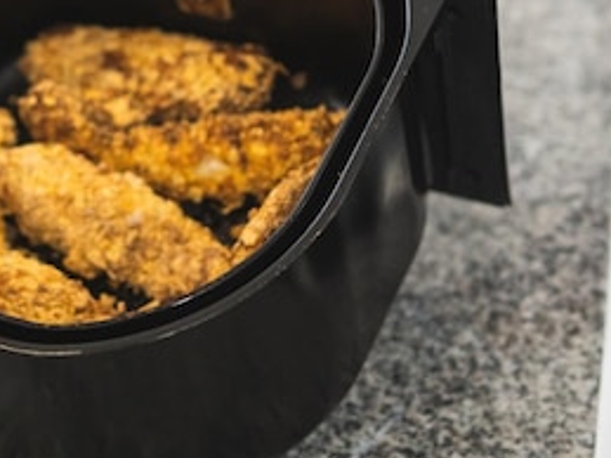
Give the true size of the breaded chicken tender at [187, 145] along its longest axis. about 0.101 m
At what distance from the camera does the breaded chicken tender at [187, 145] appear? about 0.794 m
